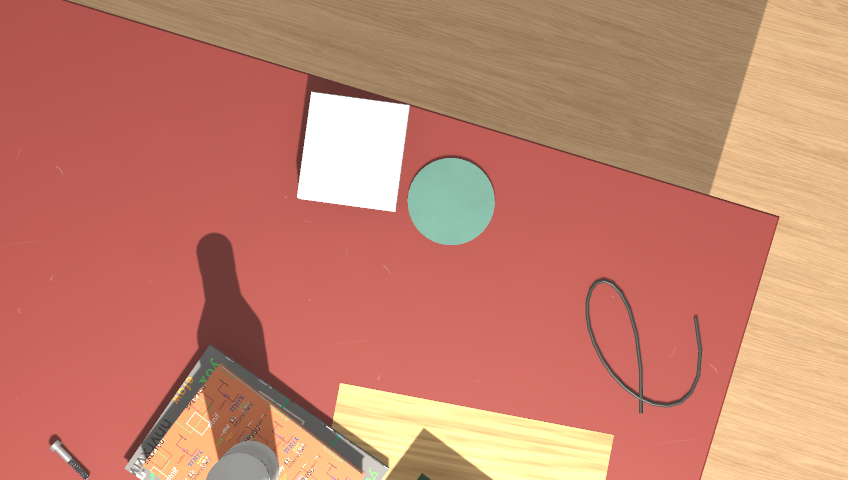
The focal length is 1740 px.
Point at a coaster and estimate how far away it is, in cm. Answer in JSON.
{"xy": [451, 201], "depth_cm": 182.3}
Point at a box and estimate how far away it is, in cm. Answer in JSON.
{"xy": [353, 151], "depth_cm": 178.2}
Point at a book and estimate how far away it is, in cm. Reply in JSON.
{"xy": [236, 422], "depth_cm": 178.0}
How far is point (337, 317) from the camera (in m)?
1.825
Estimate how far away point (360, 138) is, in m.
1.783
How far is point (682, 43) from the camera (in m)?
2.737
